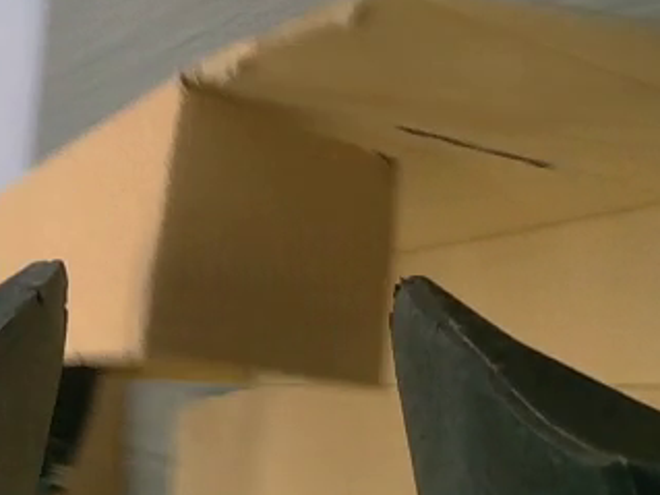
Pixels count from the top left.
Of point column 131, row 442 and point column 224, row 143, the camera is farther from point column 131, row 442.
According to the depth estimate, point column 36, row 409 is five inches from the camera.
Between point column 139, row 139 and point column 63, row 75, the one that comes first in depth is point column 139, row 139.
